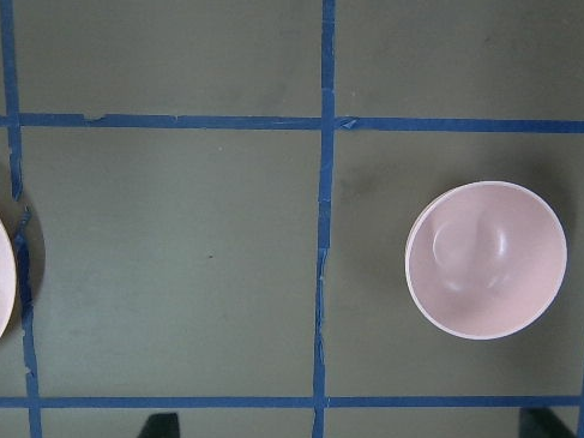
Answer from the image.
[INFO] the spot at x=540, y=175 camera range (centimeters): 44
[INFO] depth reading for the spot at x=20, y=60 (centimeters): 42
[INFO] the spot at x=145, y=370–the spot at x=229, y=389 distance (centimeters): 7
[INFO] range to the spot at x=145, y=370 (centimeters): 47
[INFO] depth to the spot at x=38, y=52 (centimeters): 42
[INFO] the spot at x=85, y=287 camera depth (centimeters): 45
